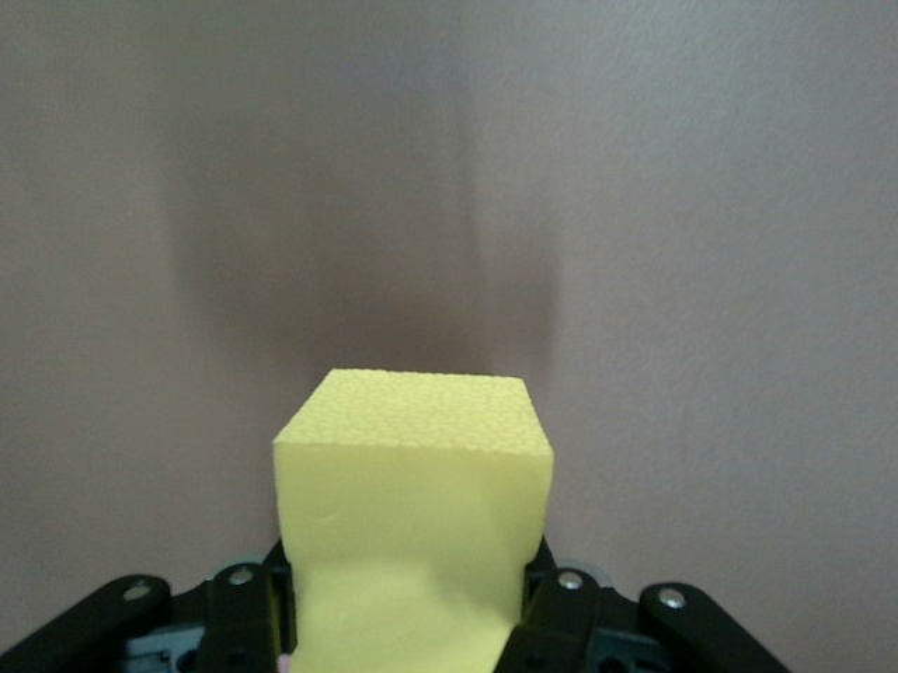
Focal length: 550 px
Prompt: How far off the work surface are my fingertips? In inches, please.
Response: 2.1 inches

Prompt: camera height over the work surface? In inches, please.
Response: 8.0 inches

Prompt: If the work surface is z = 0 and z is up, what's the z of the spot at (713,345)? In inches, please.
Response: 0.0 inches

